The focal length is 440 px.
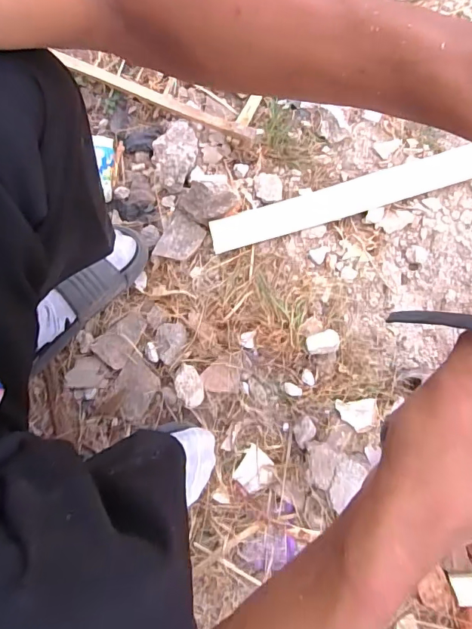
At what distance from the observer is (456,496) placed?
194 mm

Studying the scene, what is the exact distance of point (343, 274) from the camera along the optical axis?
0.600 meters

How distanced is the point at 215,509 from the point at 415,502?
1.393 ft

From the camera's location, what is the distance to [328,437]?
562 mm

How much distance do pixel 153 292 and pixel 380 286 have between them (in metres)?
0.315

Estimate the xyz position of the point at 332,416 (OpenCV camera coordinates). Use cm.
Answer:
(12.3, 12.2, 57.0)

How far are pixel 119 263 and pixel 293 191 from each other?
266 mm

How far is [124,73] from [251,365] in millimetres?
507

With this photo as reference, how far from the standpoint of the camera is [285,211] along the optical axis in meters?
0.601

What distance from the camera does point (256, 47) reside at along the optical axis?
18.8 cm

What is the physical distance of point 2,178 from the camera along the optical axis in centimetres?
24.5

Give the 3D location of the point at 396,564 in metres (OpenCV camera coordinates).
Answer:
(0.067, 0.100, 0.195)

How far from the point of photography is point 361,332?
580mm

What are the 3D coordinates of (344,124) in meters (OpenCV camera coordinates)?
(0.159, -0.279, 0.598)

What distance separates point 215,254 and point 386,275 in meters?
0.239

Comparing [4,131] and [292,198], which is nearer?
[4,131]

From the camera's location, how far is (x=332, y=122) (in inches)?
23.29

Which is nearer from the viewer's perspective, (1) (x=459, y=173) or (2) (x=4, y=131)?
(2) (x=4, y=131)

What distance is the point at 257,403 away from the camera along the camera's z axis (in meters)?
0.578

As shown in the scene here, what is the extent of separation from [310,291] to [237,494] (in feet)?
0.870
